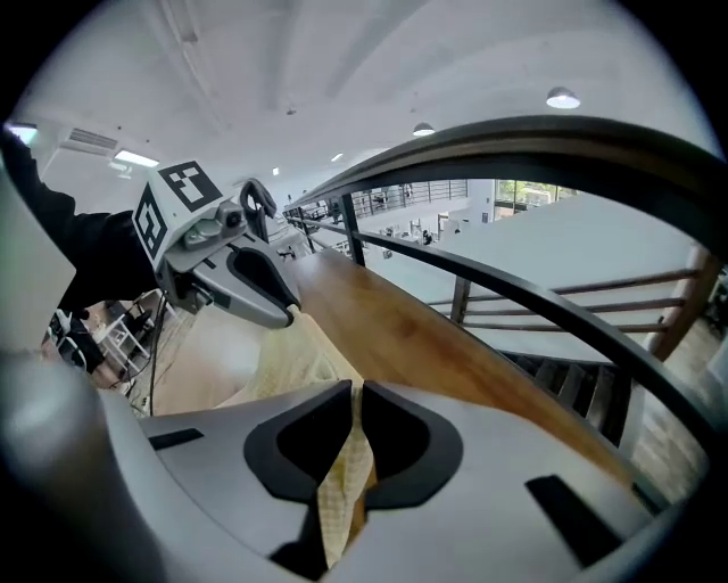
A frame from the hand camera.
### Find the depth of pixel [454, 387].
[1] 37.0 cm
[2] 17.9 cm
2

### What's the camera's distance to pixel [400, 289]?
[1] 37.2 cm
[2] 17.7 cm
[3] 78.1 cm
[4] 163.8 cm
1

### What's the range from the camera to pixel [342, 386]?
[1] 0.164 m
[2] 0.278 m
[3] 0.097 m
3

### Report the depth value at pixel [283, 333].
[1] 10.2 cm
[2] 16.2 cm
2

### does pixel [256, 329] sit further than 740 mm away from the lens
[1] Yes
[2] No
2

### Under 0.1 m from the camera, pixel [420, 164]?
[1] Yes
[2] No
2

